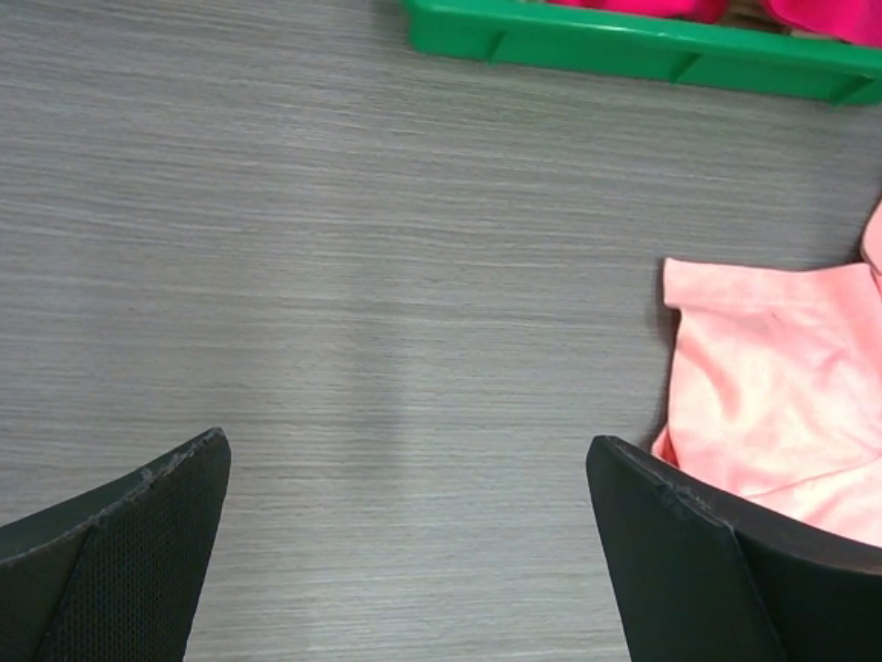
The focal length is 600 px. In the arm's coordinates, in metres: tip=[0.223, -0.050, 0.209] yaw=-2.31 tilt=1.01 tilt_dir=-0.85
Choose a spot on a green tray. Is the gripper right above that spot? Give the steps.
Green tray: at (498, 31)
Spot straight below the gripper: (355, 445)
Error right in the image ≈ 0.072 m
Error up in the image ≈ 0.228 m
Image right, in the arm's axes = (cos(yaw), sin(yaw)) = (cos(-2.31), sin(-2.31)) = (-0.674, -0.739)
Image up, in the arm's axes = (-sin(yaw), cos(yaw)) = (0.739, -0.674)
Move = error right × image right + error up × image up = 0.072 × (-0.674, -0.739) + 0.228 × (0.739, -0.674) = (0.120, -0.207) m
New position = tip + move = (0.223, -0.050) + (0.120, -0.207) = (0.343, -0.257) m
Distance to move = √(0.120² + (-0.207)²) = 0.239 m
Lined up (within 0.02 m)? 0.239 ≥ 0.02, so no
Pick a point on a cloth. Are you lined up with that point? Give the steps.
Cloth: at (790, 406)
Spot straight below the gripper: (355, 445)
Error right in the image ≈ 0.272 m
Error up in the image ≈ 0.024 m
Image right, in the arm's axes = (cos(yaw), sin(yaw)) = (cos(-2.31), sin(-2.31)) = (-0.674, -0.739)
Image up, in the arm's axes = (-sin(yaw), cos(yaw)) = (0.739, -0.674)
Move = error right × image right + error up × image up = 0.272 × (-0.674, -0.739) + 0.024 × (0.739, -0.674) = (-0.166, -0.217) m
New position = tip + move = (0.223, -0.050) + (-0.166, -0.217) = (0.057, -0.267) m
Distance to move = √((-0.166)² + (-0.217)²) = 0.273 m
Lined up (within 0.02 m)? 0.273 ≥ 0.02, so no
